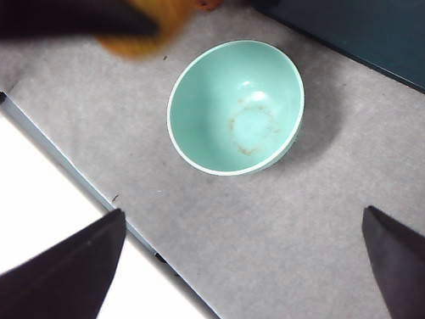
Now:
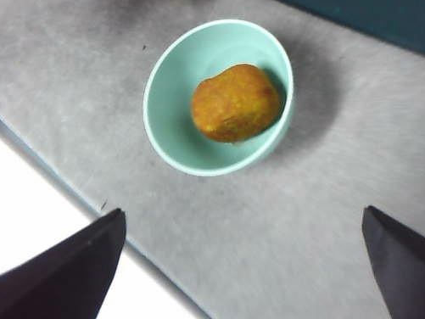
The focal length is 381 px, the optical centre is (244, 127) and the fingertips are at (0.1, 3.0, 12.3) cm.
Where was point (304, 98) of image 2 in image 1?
[308, 117]
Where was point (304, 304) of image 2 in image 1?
[293, 298]
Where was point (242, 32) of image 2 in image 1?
[260, 52]
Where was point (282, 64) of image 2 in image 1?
[294, 84]
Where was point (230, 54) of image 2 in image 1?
[247, 72]
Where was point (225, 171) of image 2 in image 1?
[236, 174]
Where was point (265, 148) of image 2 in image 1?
[274, 156]
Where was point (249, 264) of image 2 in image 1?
[247, 260]
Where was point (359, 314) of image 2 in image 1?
[340, 307]
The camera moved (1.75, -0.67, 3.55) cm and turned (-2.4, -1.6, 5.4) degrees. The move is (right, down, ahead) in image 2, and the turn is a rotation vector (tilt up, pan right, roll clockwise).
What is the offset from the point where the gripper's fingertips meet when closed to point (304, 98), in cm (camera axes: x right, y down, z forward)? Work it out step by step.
In image 1: (308, 117)
Lens distortion: small
Corrected for the turn = (308, 117) rotated by (2.4, 1.6, -5.4) degrees = (317, 94)
Shift in x = 317 - 304 = 13 px
Pixels from centre = 317 - 244 = 73 px
Depth = (focal length · move right - pixels from centre · move ahead) / shift = (381 · 1.75 - 73 · 3.55) / 13 = (666.75 - 259.15) / 13 = 407.6 / 13 = 31.4 cm
Right of the camera = (x - centre x) · depth / focal length = (304 - 244) · 31.4 / 381 = 4.9 cm
Down from the camera = (y - centre y) · depth / focal length = (98 - 127) · 31.4 / 381 = -2.4 cm
From the fingertips = (right, down, depth) - fingertips = (4.9, -2.4, 31.4) - (0.1, 3.0, 12.3) = (4.8, -5.4, 19.1) cm
Between the fingers? no
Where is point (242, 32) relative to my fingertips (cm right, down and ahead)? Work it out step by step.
In image 1: (260, 52)
Lens distortion: small
Corrected for the turn = (260, 52) rotated by (2.4, 1.6, -5.4) degrees = (263, 33)
Shift in x = 263 - 242 = 21 px
Pixels from centre = 263 - 244 = 19 px
Depth = (focal length · move right - pixels from centre · move ahead) / shift = (381 · 1.75 - 19 · 3.55) / 21 = (666.75 - 67.45) / 21 = 599.3 / 21 = 28.5 cm
Right of the camera = (x - centre x) · depth / focal length = (242 - 244) · 28.5 / 381 = -0.1 cm
Down from the camera = (y - centre y) · depth / focal length = (32 - 127) · 28.5 / 381 = -7.1 cm
From the fingertips = (right, down, depth) - fingertips = (-0.1, -7.1, 28.5) - (0.1, 3.0, 12.3) = (-0.2, -10.1, 16.2) cm
Between the fingers? no
